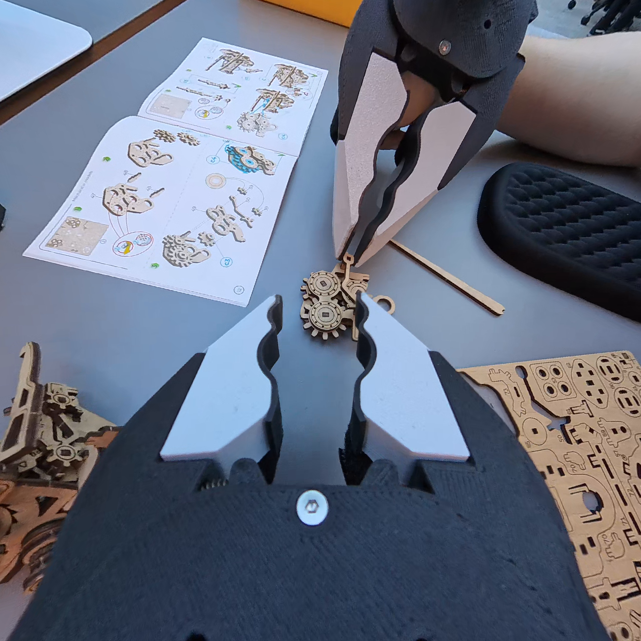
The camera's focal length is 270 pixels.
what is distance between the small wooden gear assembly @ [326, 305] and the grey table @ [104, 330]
129 mm

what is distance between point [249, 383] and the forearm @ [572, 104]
371 mm

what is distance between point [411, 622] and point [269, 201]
222 mm

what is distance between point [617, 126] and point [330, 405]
378 mm

